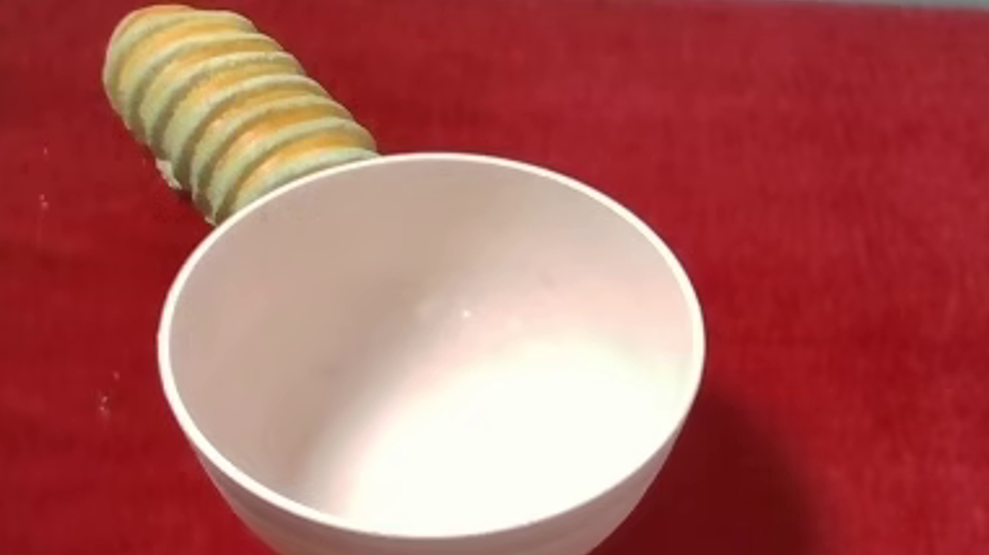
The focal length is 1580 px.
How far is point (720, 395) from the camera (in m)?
0.509
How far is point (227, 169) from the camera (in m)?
0.528
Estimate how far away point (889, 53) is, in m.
0.648
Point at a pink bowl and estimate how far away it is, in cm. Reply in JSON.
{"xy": [432, 359], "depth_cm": 49.7}
